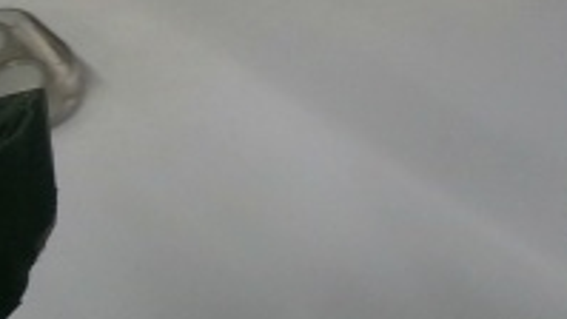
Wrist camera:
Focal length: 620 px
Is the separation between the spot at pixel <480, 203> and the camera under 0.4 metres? yes
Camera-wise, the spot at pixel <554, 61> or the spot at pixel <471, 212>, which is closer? the spot at pixel <471, 212>
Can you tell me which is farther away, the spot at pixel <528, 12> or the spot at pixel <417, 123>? the spot at pixel <528, 12>
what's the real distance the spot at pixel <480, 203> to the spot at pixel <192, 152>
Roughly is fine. approximately 0.10 metres
